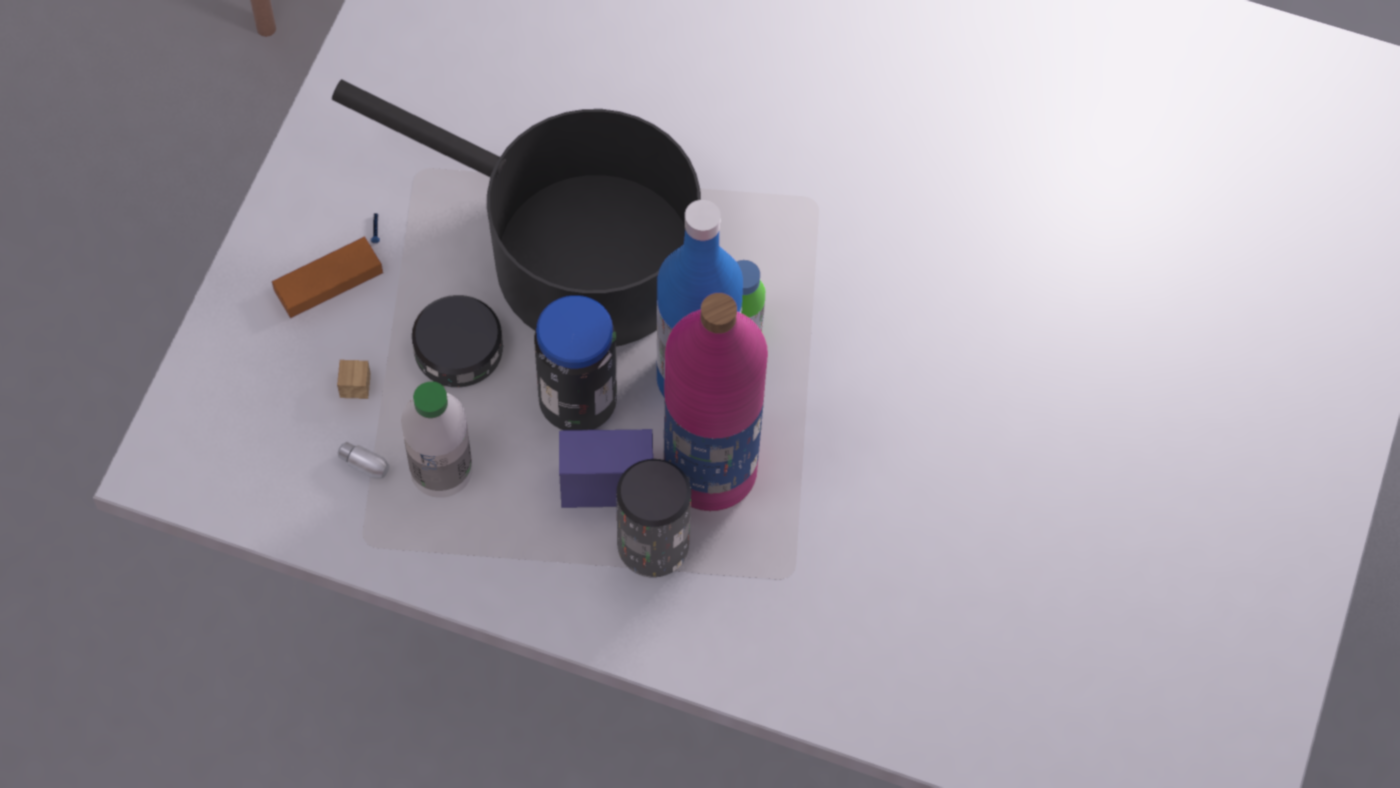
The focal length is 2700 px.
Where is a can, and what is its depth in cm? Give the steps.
Pixel: (653, 517)
Endpoints: (617, 518), (689, 518)
Size in the image = 689 - 617 = 72 px
Real size ≈ 6.3 cm
Distance from the camera = focal length * real size / size in the image = 2700 * 6.3 / 72 = 236.2 cm
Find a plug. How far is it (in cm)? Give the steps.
Pixel: (363, 460)
Endpoints: (339, 447), (387, 472)
Size in the image = sqrt((387 - 339)^2 + (472 - 447)^2) = 54 px
Real size ≈ 5.1 cm
Distance from the camera = focal length * real size / size in the image = 2700 * 5.1 / 54 = 255.0 cm
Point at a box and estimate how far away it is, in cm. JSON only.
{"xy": [598, 463], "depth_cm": 243.5}
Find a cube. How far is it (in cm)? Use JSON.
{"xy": [354, 379], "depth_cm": 252.3}
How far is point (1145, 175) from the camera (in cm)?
267.2
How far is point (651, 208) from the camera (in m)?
2.638
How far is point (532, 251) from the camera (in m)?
2.614
